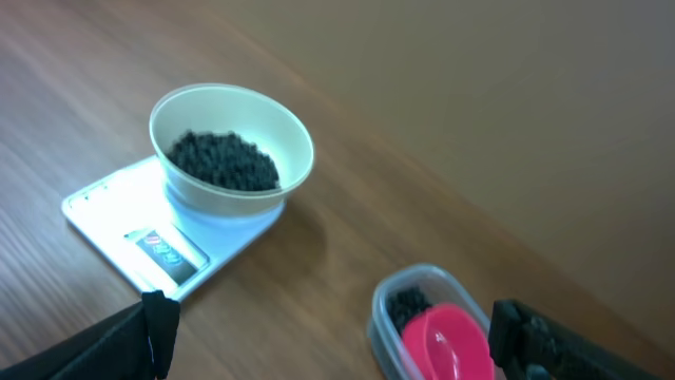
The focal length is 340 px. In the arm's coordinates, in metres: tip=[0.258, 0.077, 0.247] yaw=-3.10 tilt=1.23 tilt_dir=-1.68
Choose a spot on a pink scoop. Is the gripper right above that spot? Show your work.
Pink scoop: at (444, 336)
Going straight down, the gripper lands: below the picture
Gap right in the picture ≈ 0.210 m
Gap up in the picture ≈ 0.098 m
Picture right, in the arm's axes = (cos(yaw), sin(yaw)) = (cos(-3.10), sin(-3.10)) = (-0.999, -0.042)
Picture up, in the arm's axes = (-sin(yaw), cos(yaw)) = (0.042, -0.999)
Move = gap right × picture right + gap up × picture up = 0.210 × (-0.999, -0.042) + 0.098 × (0.042, -0.999) = (-0.206, -0.107) m
Target = tip + move = (0.258, 0.077) + (-0.206, -0.107) = (0.052, -0.030) m
Length of the move = √((-0.206)² + (-0.107)²) = 0.232 m
Lined up (within 0.02 m)? 0.232 ≥ 0.02, so no
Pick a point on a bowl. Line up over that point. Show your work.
Bowl: at (209, 107)
Going straight down, the gripper lands: below the picture
Gap right in the picture ≈ -0.087 m
Gap up in the picture ≈ 0.308 m
Picture right, in the arm's axes = (cos(yaw), sin(yaw)) = (cos(-3.10), sin(-3.10)) = (-0.999, -0.042)
Picture up, in the arm's axes = (-sin(yaw), cos(yaw)) = (0.042, -0.999)
Move = gap right × picture right + gap up × picture up = -0.087 × (-0.999, -0.042) + 0.308 × (0.042, -0.999) = (0.100, -0.304) m
Target = tip + move = (0.258, 0.077) + (0.100, -0.304) = (0.358, -0.227) m
Length of the move = √(0.100² + (-0.304)²) = 0.320 m
Lined up to begin with (within 0.02 m)? 0.320 ≥ 0.02, so no
